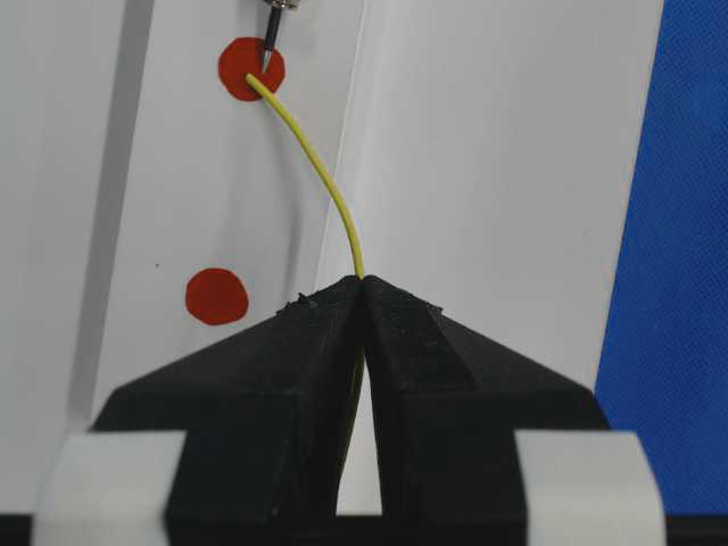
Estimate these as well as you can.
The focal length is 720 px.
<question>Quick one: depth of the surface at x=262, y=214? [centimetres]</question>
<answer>about 19.2 centimetres</answer>
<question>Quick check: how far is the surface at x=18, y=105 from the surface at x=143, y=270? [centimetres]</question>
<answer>about 6.2 centimetres</answer>
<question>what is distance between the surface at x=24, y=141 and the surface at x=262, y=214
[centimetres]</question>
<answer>about 7.4 centimetres</answer>
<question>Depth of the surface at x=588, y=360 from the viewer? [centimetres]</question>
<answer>about 22.1 centimetres</answer>
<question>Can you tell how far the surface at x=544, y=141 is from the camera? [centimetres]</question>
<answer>about 21.4 centimetres</answer>
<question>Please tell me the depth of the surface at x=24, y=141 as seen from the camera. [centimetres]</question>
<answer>about 20.5 centimetres</answer>
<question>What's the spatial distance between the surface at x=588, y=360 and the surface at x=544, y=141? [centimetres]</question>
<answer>about 6.8 centimetres</answer>
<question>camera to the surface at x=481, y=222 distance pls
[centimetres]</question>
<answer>about 21.6 centimetres</answer>
